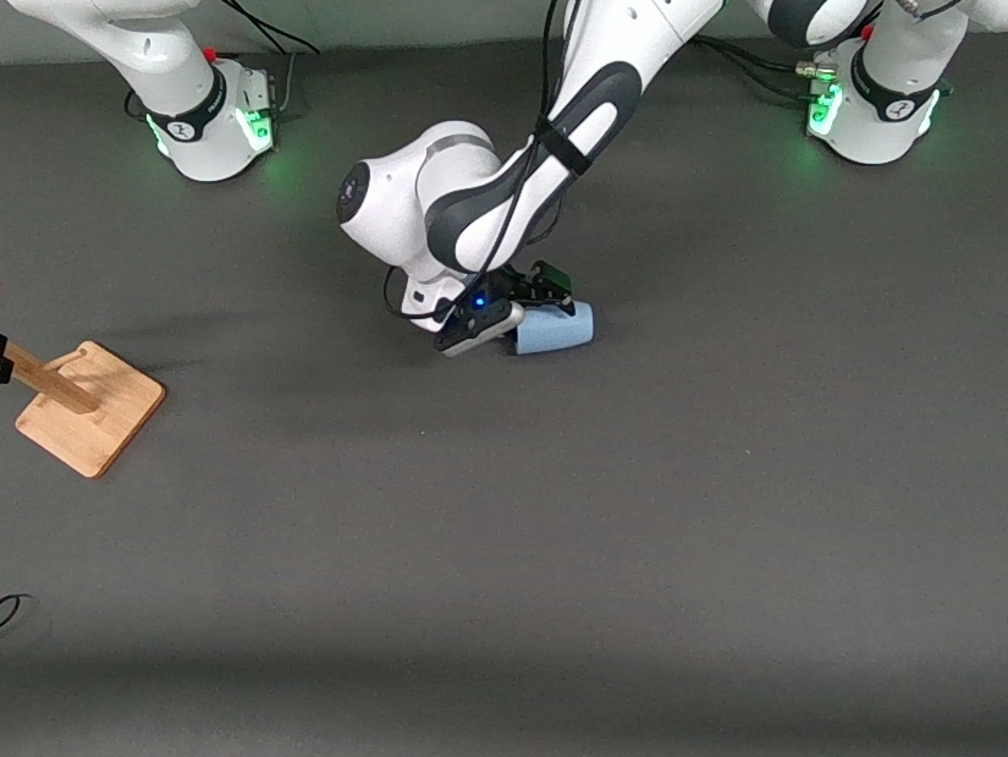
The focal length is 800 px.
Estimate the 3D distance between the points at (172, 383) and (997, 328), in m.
1.17
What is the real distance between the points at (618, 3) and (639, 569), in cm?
65.7
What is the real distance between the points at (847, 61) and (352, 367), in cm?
85.7
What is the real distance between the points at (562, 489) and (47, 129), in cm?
104.8
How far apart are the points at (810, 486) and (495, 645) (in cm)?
46.1
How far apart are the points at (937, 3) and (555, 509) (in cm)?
80.6
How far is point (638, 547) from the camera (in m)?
1.04
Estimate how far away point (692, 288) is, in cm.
116.6
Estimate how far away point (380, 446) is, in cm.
110.5
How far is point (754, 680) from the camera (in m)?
0.97
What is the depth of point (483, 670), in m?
0.99
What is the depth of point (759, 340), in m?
1.13
